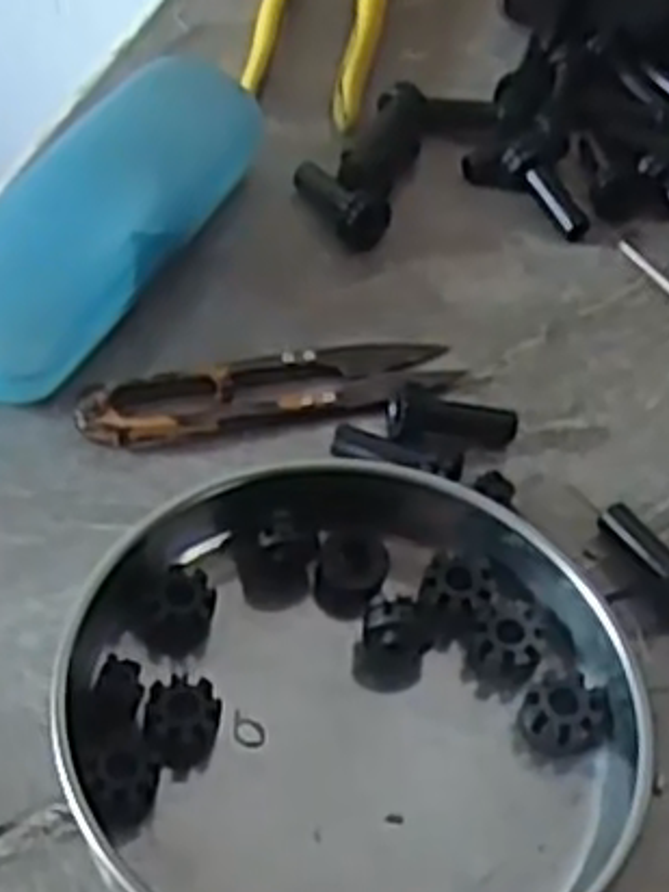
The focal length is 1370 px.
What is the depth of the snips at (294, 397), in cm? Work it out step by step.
Opposite edges: (82, 432), (460, 370)
Actual span ≈ 11.4 cm
Span in pixels = √((460 − 82)² + (432 − 370)²) = 383 px
Depth = focal length × actual span / span in pixels = 1370 × 11.4 / 383 = 40.8 cm
